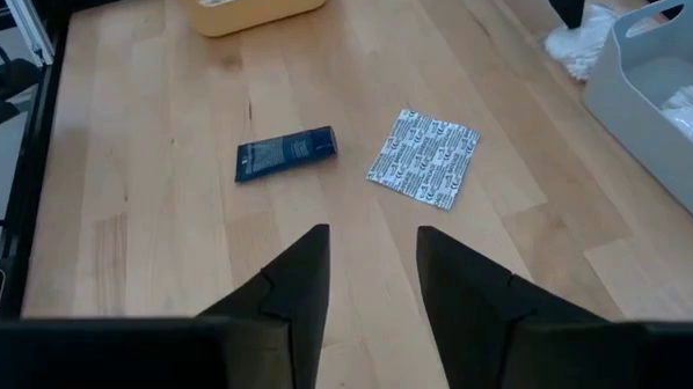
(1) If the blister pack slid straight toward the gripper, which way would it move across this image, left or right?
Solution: Left
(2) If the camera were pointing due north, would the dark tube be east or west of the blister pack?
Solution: West
